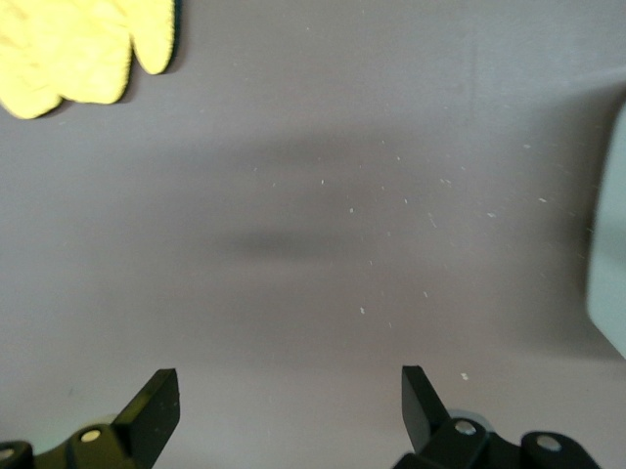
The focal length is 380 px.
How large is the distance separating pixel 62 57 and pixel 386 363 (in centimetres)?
50.6

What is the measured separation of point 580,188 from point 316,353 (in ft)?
1.113

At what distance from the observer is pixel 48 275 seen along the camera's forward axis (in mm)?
539

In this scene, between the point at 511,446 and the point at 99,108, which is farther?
the point at 99,108

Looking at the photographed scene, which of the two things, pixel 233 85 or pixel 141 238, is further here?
pixel 141 238

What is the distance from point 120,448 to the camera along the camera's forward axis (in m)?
0.098

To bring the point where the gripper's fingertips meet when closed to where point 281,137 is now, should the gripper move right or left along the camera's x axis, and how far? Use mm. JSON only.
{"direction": "left", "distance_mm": 26}

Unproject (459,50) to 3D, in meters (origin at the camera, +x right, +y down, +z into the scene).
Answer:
(0.132, -0.171, 0.344)

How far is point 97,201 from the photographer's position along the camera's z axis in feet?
1.584

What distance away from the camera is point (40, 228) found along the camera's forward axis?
1.694 feet

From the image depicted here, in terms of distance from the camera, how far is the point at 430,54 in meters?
0.350

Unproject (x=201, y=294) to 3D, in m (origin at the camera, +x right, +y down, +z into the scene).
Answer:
(-0.148, 0.076, 0.490)

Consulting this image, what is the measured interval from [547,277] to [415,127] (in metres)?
0.206

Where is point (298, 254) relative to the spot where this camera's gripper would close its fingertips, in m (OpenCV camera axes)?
(-0.009, -0.038, 0.278)

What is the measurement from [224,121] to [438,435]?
38.4 centimetres

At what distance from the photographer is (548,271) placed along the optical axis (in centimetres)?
38.5

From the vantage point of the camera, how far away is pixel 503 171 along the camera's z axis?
36.6cm

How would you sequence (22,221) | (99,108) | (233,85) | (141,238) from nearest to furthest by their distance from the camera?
(233,85)
(99,108)
(141,238)
(22,221)

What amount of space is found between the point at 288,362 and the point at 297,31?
386mm

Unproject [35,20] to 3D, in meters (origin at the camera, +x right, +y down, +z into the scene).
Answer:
(-0.295, -0.228, 0.397)

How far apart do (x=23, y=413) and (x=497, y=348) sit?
765 mm

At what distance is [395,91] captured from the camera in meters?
0.367

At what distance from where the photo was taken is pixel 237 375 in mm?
518

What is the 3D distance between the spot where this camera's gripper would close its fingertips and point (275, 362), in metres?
0.352

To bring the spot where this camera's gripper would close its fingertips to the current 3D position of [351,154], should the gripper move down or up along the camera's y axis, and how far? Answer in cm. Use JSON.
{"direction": "up", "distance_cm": 14.4}

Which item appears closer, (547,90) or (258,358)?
(547,90)

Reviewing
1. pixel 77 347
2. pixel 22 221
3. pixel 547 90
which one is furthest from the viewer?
pixel 77 347
